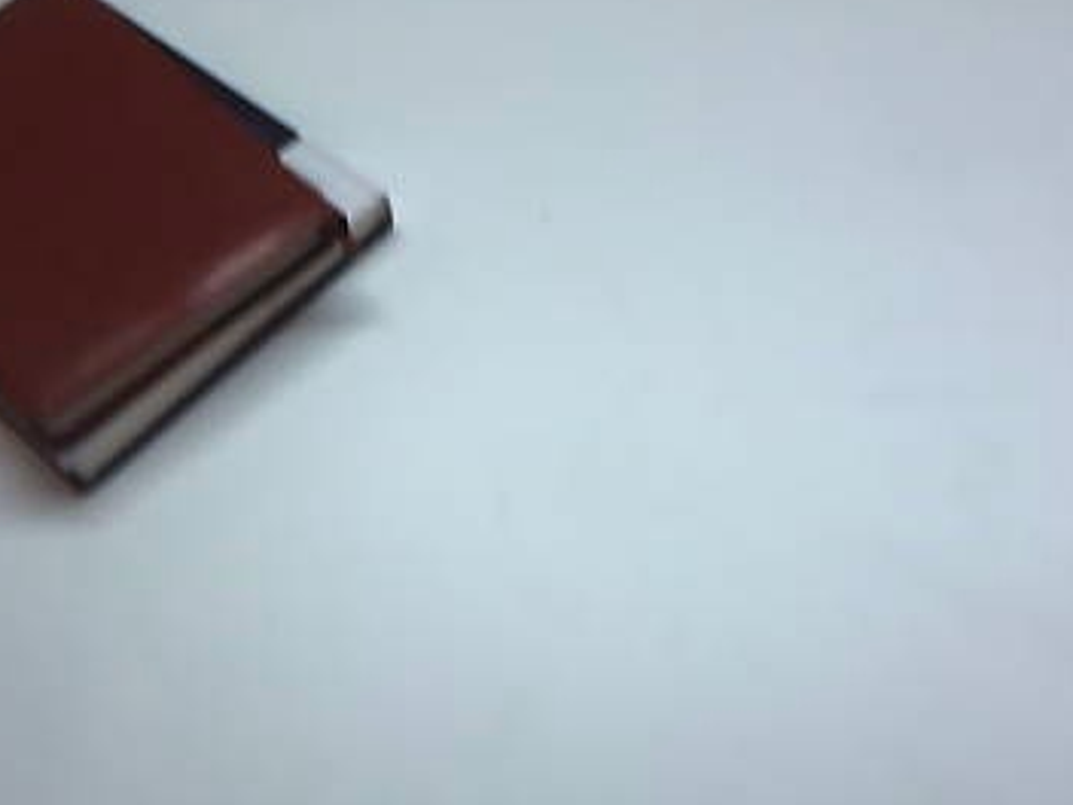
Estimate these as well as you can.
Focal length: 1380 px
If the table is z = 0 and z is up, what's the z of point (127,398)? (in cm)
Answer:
2.6 centimetres
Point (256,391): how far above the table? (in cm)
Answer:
0.0 centimetres
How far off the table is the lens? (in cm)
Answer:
45.3 centimetres
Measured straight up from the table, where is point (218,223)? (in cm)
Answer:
4.5 centimetres
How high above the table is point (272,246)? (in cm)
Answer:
4.3 centimetres
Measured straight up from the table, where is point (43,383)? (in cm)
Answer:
4.6 centimetres
